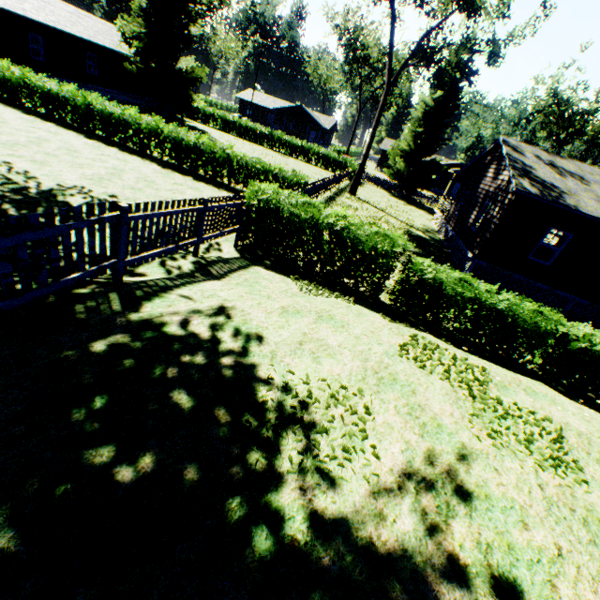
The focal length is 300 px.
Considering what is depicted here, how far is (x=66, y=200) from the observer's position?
30.4 feet

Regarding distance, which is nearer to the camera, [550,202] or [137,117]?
[550,202]

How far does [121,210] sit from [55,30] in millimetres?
32933

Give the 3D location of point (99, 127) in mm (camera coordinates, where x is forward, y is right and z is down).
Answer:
(16844, -11238, -9659)

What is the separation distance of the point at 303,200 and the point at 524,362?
314 inches

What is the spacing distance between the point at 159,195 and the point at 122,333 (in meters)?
9.87

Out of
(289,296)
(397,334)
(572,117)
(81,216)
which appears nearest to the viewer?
(81,216)

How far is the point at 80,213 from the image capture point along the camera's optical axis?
4.10 metres

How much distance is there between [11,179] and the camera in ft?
30.6

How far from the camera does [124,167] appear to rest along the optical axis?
45.3 ft

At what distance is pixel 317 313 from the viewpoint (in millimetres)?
6141

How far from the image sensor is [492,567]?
2373 mm

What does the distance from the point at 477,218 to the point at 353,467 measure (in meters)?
17.9

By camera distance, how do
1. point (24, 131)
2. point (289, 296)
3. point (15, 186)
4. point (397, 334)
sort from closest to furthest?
point (397, 334) < point (289, 296) < point (15, 186) < point (24, 131)

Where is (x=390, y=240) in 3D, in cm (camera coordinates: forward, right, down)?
(847, 255, -168)

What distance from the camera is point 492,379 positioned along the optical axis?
5559 millimetres

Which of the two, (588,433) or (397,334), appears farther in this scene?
(397,334)

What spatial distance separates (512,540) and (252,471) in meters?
2.35

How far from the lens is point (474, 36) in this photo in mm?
29234

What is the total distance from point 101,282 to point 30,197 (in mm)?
6288

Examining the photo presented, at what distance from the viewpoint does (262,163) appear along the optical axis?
605 inches

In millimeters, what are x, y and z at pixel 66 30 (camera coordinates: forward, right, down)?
(23922, -18652, -21492)

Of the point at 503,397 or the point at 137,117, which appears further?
the point at 137,117
